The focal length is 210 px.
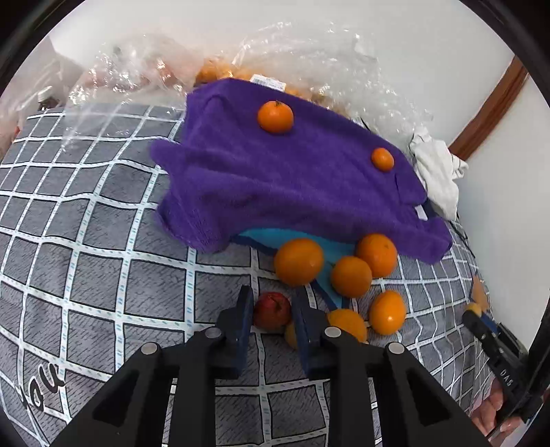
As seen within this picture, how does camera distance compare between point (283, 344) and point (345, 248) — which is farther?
point (345, 248)

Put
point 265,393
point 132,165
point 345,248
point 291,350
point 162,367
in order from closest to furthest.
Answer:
point 162,367 → point 265,393 → point 291,350 → point 132,165 → point 345,248

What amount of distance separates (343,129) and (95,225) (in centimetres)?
33.6

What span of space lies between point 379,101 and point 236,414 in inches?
20.42

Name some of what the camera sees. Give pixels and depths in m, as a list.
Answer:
- purple towel (292, 179): 0.196 m
- small red fruit (272, 308): 0.113 m

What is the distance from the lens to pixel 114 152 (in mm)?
140

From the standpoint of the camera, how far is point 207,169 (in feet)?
0.395

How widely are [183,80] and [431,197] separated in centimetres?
46.0

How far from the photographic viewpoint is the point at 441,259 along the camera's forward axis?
0.252m

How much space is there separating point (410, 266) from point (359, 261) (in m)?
0.122

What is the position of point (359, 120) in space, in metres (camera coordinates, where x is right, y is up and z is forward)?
(0.160, 0.214, 0.316)

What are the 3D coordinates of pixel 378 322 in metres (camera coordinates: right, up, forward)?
(0.083, -0.066, 0.140)

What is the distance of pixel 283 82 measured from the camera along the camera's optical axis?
0.889 ft

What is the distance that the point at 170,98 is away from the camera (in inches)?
7.46

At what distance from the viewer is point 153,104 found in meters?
0.182

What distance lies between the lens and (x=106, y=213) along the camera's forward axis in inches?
4.52

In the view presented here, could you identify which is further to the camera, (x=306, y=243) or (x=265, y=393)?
(x=306, y=243)

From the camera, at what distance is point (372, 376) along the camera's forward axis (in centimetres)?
6.4
